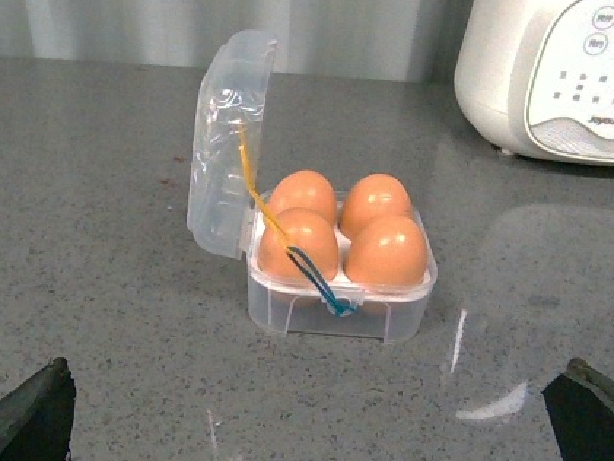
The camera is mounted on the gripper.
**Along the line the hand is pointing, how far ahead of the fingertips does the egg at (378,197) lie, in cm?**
22.6 centimetres.

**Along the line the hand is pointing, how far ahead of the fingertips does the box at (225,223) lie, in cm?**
18.6 centimetres.

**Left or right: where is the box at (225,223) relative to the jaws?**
Left.

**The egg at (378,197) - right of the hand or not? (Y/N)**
Y.

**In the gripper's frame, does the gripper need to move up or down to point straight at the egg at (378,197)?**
Down.

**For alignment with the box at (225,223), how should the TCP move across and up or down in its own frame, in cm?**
2.5 centimetres to the left, 6.2 centimetres down.

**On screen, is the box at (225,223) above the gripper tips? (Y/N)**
Y.

